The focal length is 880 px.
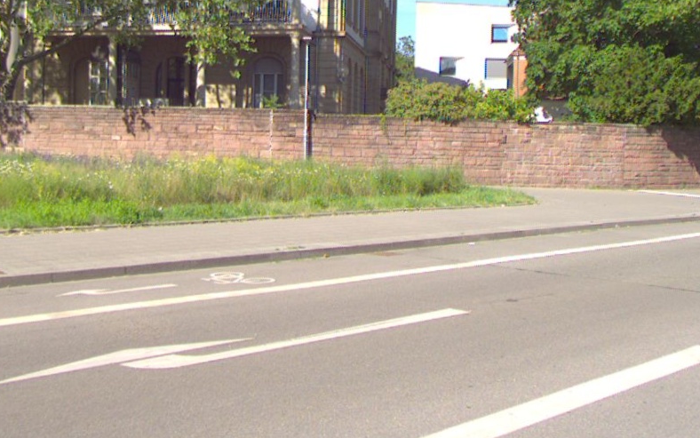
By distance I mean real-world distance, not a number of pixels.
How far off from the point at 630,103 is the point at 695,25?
11.6 ft

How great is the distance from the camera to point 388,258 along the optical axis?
12.6 metres

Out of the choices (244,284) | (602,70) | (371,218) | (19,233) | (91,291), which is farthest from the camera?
(602,70)

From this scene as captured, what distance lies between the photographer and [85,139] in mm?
30462

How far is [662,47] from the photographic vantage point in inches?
1340

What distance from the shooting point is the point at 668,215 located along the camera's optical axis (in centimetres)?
2159

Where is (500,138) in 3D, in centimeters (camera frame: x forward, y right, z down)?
(3131, 508, -271)

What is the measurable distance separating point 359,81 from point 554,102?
25.0 m

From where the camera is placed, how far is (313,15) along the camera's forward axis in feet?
138

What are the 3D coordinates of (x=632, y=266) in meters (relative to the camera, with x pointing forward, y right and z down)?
(12.53, 3.70, 0.58)

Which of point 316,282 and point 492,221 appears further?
point 492,221

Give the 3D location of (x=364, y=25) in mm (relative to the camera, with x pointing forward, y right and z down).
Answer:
(51919, 787, -10987)

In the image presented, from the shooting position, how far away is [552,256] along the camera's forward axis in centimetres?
1352

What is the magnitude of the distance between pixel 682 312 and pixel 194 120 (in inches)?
905

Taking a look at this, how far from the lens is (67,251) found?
10790mm

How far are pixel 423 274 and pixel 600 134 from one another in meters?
23.4

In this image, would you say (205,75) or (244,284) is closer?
(244,284)

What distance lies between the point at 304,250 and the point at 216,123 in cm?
1808

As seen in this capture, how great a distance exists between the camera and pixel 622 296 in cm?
992

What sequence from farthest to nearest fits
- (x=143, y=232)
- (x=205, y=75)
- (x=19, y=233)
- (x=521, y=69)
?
(x=521, y=69) > (x=205, y=75) > (x=143, y=232) > (x=19, y=233)

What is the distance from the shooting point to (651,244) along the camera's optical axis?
15616 millimetres

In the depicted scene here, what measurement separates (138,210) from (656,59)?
2524cm

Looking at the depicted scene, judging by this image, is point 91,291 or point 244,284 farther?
point 244,284
